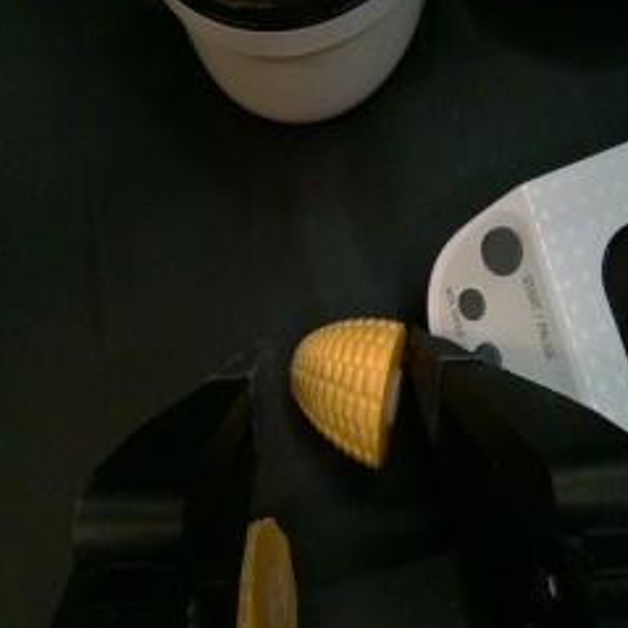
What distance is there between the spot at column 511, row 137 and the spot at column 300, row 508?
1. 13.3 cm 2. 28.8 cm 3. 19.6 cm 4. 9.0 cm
1
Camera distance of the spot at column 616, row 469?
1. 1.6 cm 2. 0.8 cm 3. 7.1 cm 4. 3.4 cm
3
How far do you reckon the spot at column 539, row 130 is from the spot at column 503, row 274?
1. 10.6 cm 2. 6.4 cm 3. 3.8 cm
2
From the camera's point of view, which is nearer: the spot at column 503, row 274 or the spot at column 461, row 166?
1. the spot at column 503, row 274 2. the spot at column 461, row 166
1
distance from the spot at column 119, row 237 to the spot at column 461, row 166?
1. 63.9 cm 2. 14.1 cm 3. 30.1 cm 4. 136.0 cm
2
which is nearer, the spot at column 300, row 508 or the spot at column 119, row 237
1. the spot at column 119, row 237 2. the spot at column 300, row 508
2
